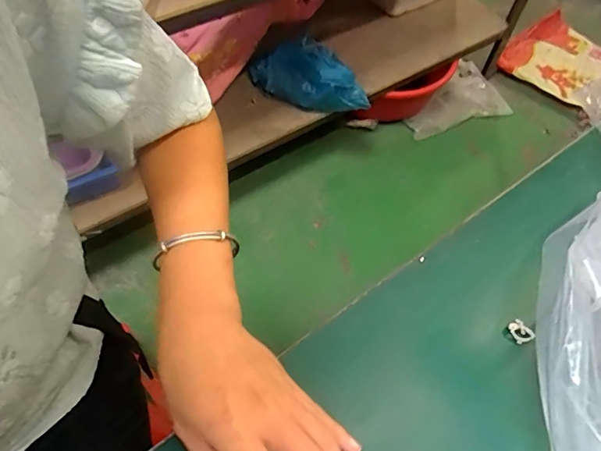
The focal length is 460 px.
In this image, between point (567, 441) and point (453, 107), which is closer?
point (567, 441)

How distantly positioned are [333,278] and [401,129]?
0.559 meters

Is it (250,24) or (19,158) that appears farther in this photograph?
(250,24)

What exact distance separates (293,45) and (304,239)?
0.478 meters

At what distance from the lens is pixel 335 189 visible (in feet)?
4.183

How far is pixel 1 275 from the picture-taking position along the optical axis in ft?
0.761

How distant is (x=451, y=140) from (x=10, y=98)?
1.296 meters

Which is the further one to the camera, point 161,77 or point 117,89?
point 161,77

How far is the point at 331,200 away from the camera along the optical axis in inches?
49.28

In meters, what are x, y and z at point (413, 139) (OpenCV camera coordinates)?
(0.339, -0.259, 1.382)

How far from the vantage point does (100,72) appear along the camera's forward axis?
0.248 metres

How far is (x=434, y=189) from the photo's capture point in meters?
1.249

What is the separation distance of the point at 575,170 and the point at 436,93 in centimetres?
111.4

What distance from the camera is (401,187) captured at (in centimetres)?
126.5

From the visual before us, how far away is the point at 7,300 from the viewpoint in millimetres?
241

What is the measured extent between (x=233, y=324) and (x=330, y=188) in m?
1.010

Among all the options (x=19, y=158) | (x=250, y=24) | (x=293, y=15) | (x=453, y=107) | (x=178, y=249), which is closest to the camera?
(x=19, y=158)

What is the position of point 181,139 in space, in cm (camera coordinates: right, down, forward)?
(-9.1, -6.6, 35.2)

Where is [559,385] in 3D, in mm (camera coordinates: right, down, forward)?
(141, 87, 251)

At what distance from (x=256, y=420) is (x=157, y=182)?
0.197m

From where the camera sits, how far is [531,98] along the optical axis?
1480mm

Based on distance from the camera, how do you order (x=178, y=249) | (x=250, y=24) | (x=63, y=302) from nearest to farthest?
(x=178, y=249) < (x=63, y=302) < (x=250, y=24)

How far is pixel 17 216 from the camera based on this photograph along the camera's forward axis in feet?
0.798
